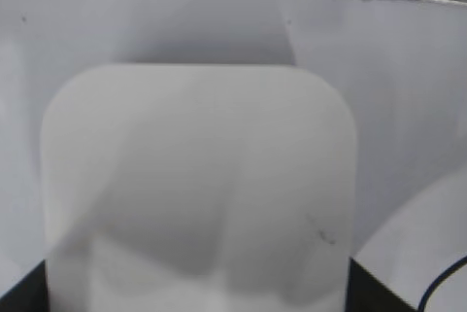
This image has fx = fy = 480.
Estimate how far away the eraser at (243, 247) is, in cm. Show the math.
Real size: about 5.9 cm
Endpoints: (49, 247), (349, 247)
Apparent size = 349 - 49 = 300 px
Distance = focal length * real size / apparent size = 480 * 5.9 / 300 = 9.4 cm
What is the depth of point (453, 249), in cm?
12.7
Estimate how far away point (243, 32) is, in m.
0.108
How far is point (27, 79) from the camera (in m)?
0.110
